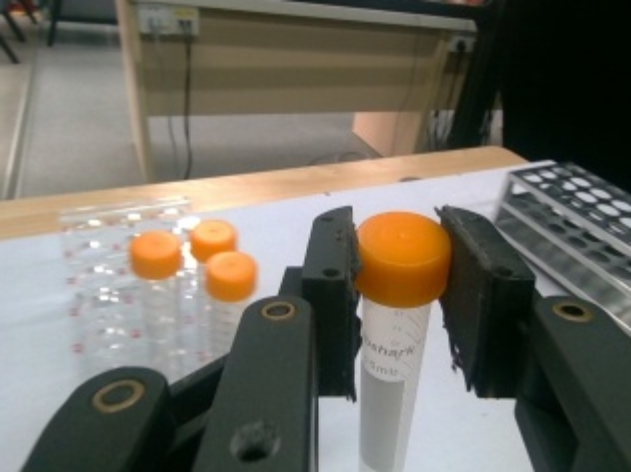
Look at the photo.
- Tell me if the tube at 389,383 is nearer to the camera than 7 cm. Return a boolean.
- false
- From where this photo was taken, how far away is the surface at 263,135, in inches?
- around 89.5 in
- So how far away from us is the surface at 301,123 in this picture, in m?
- around 2.479 m
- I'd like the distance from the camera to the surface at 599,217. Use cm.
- around 35.6 cm
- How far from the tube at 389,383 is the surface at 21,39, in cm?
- around 388.6 cm
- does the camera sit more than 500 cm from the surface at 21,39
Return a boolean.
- false
